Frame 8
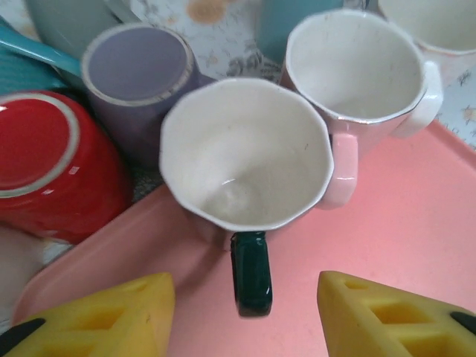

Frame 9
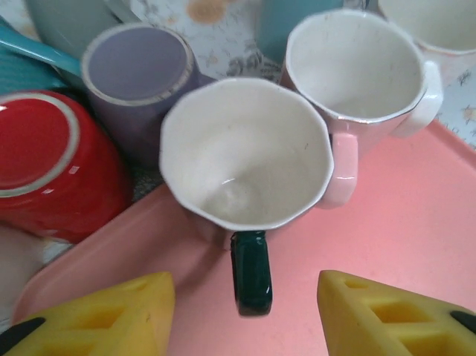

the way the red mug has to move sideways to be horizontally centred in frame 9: right.
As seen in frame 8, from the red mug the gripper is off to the right.
